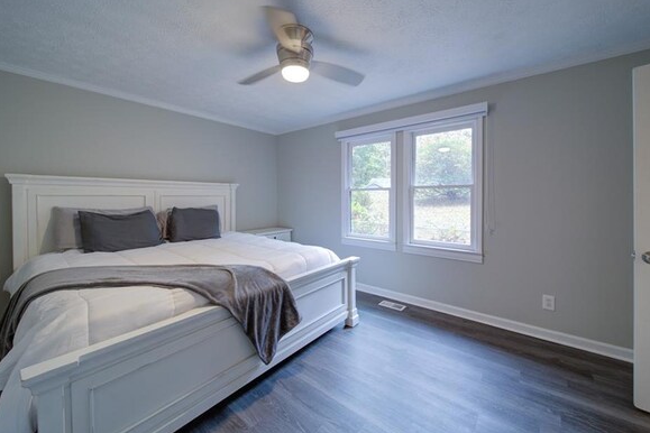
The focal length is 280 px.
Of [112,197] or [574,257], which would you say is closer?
[574,257]

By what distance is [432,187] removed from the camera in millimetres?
3014

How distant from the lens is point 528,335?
7.97ft

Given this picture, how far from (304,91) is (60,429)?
2.86 metres

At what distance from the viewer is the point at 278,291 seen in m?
1.89

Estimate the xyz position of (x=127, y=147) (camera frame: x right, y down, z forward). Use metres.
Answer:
(-2.16, -0.77, 3.14)

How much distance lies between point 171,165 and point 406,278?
10.4 ft

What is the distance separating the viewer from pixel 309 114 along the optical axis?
3666 mm

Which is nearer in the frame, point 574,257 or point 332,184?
point 574,257

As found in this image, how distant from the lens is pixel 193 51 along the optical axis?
213 centimetres

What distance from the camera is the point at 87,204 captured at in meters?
2.81

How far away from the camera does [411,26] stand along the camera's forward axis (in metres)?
1.74

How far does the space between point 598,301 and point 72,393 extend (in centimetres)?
330

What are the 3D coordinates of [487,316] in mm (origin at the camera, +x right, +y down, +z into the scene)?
(1594, 972, 2659)

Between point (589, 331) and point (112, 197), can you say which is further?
point (112, 197)

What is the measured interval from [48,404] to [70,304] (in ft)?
1.36

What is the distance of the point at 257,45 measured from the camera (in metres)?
2.02

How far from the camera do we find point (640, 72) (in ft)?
4.91

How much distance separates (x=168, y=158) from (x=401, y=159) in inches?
111

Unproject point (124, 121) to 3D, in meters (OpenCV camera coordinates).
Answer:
(-2.17, -1.04, 3.09)

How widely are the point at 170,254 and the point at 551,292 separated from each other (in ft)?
10.7

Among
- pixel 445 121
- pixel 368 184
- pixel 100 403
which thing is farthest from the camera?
pixel 368 184

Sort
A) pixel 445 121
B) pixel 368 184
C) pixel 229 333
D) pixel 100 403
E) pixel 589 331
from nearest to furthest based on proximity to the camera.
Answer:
pixel 100 403
pixel 229 333
pixel 589 331
pixel 445 121
pixel 368 184
